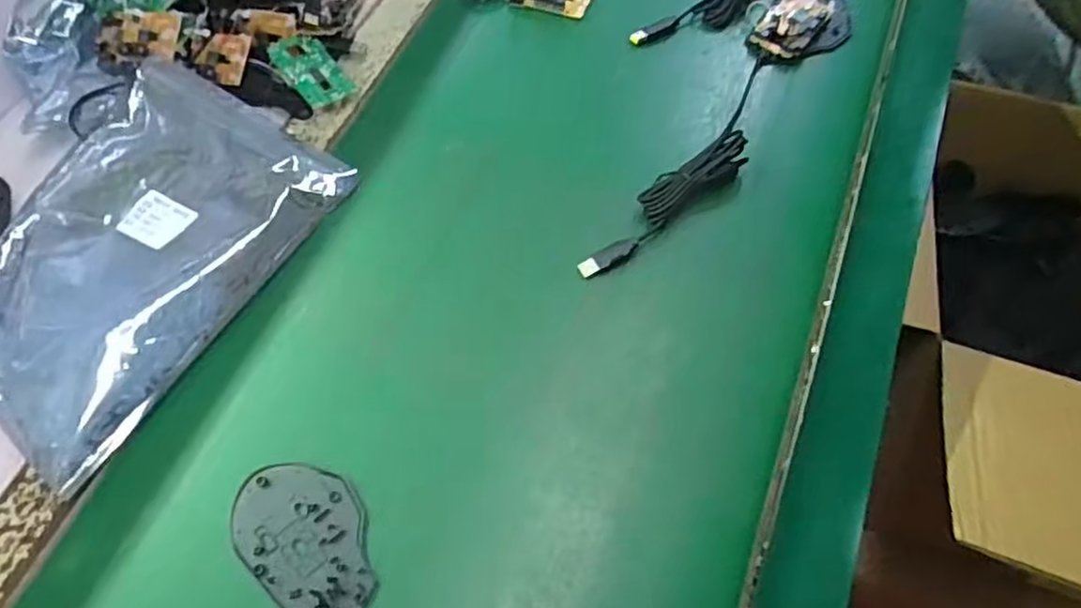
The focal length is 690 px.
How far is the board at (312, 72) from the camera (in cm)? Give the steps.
Opposite edges: (282, 38), (338, 103)
Real size ≈ 7.4 cm
Size in the image = √((338 − 282)² + (103 − 38)²) = 86 px
Depth = focal length × real size ÷ size in the image = 690 × 7.4 ÷ 86 = 59.4 cm
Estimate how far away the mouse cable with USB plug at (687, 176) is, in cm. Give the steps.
Opposite edges: (766, 61), (580, 275)
Real size ≈ 22.4 cm
Size in the image = √((766 − 580)² + (275 − 61)²) = 284 px
Depth = focal length × real size ÷ size in the image = 690 × 22.4 ÷ 284 = 54.4 cm
